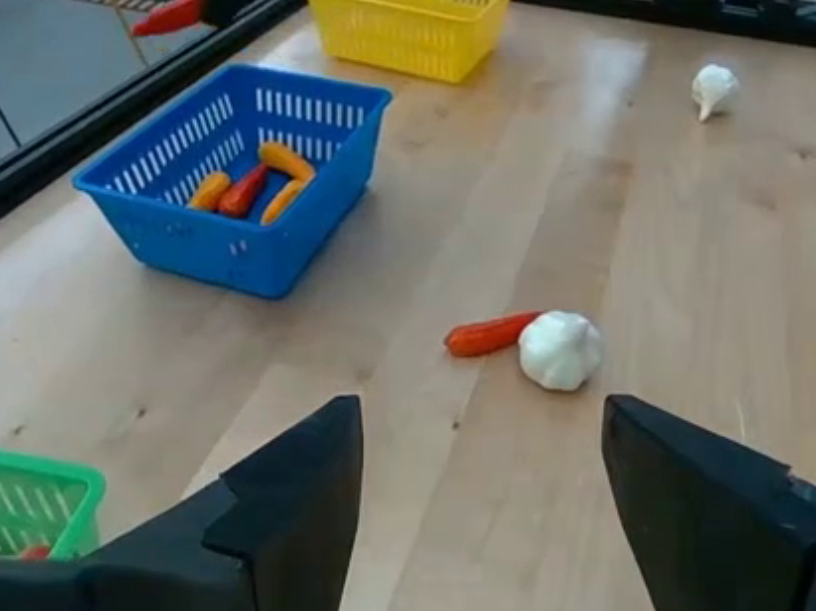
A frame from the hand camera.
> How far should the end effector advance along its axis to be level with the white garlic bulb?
about 6.6 inches
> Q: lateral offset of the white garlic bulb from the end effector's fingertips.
right: 1.9 inches
